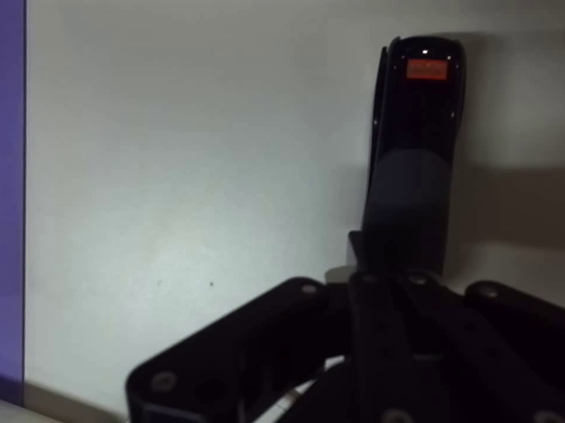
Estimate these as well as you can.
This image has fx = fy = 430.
Depth-wise, which is further back, pixel 346,101 or pixel 93,389?
A. pixel 93,389 B. pixel 346,101
-> A
Camera-to-pixel 259,344 range?
A. 3 centimeters B. 10 centimeters C. 18 centimeters D. 5 centimeters
-> B
Let me know whether pixel 23,253 is farther from the camera than 10 centimeters.
A. Yes B. No
-> A
What's the depth of pixel 136,239 in this frame?
A. 25 centimeters B. 17 centimeters
-> A
Where along the depth axis is pixel 90,194, counting from the camera?
A. 14 centimeters B. 25 centimeters
-> B
Compute the norm of the vector from pixel 90,194 to pixel 346,101.
A. 9 centimeters B. 15 centimeters
-> B
Compute the depth of pixel 151,168 in camera coordinates.
A. 25 centimeters B. 43 centimeters C. 74 centimeters
-> A
